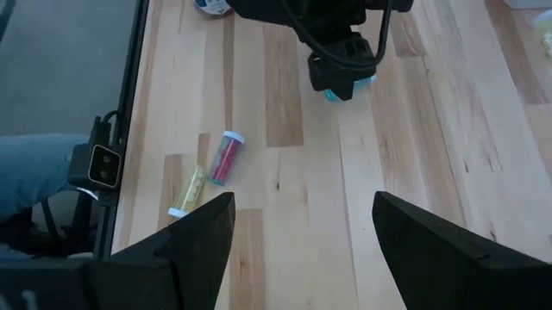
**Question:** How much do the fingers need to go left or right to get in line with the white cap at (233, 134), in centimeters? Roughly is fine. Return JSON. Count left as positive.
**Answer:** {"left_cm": 7}

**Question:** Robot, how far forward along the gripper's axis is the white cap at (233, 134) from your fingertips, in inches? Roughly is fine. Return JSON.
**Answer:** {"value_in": 9}

